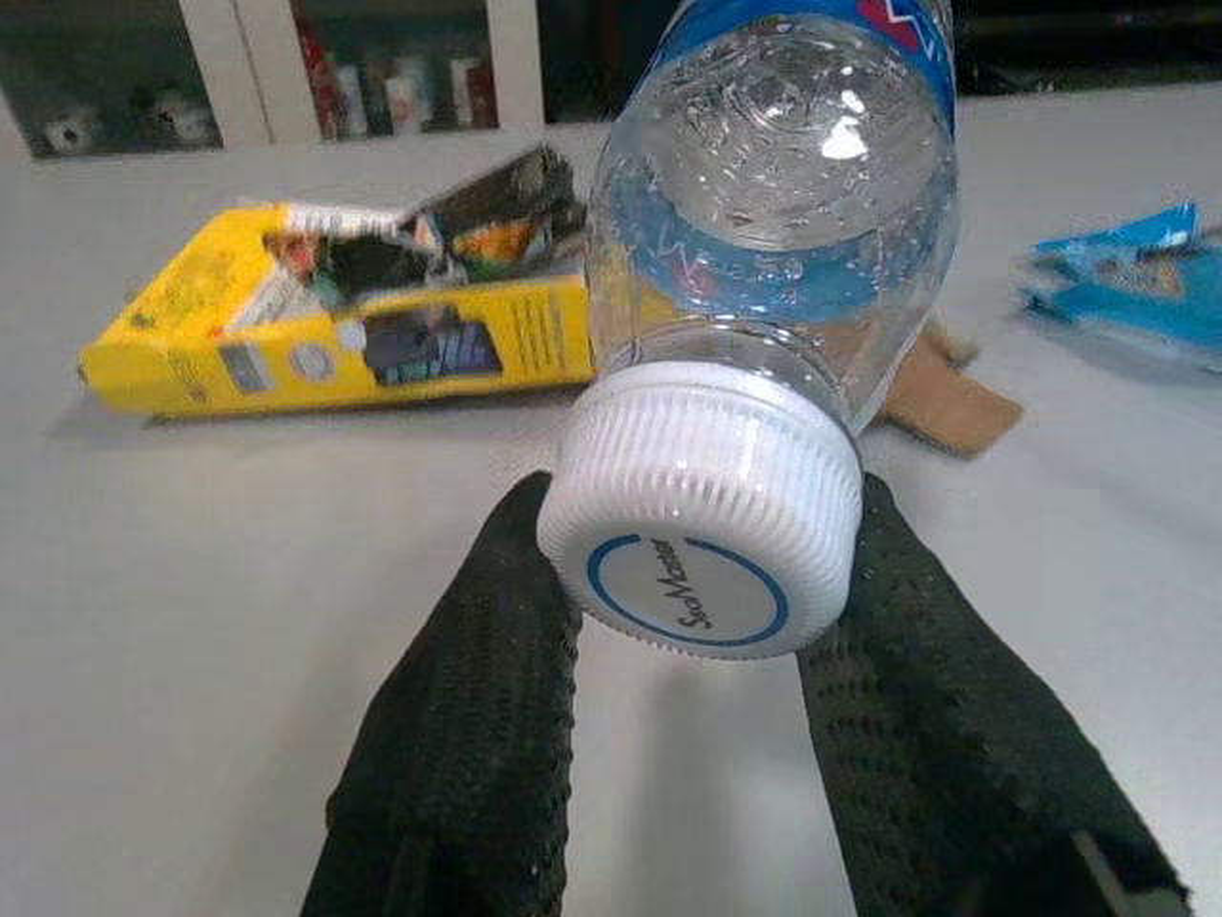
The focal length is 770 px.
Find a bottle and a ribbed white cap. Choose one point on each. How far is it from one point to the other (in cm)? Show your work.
Bottle: at (774, 220), depth ≈ 9.8 cm
Ribbed white cap: at (701, 511), depth ≈ 6.3 cm
Difference across the image ≈ 3.7 cm
Depth difference = 9.8 - 6.3 = 3.5 cm
Distance = √(difference across the image² + depth difference²) = √(3.7² + 3.5²) = 5.1 cm
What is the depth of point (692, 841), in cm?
13.9
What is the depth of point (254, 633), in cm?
18.2
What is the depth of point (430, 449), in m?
0.24
